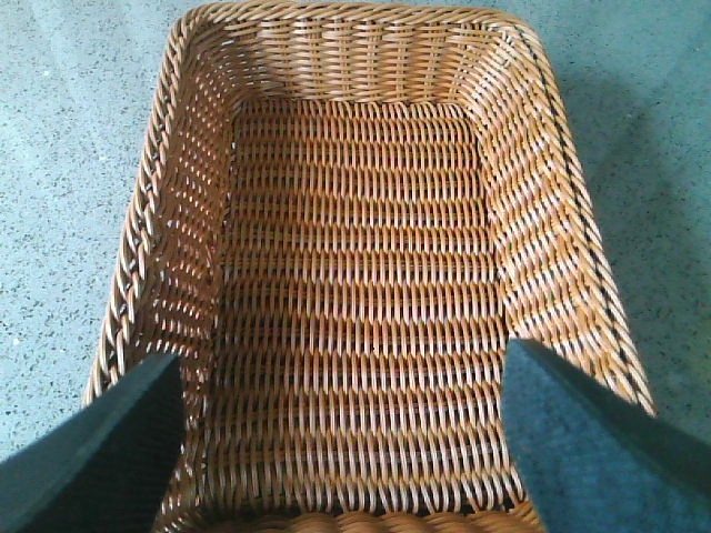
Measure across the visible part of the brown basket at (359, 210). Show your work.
Actual size ~ 24.4 cm
Edges: (117, 266), (608, 266)
Size in the image = 608 - 117 = 491 px
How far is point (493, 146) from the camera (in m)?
0.371
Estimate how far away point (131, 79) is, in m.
0.418
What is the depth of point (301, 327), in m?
0.309
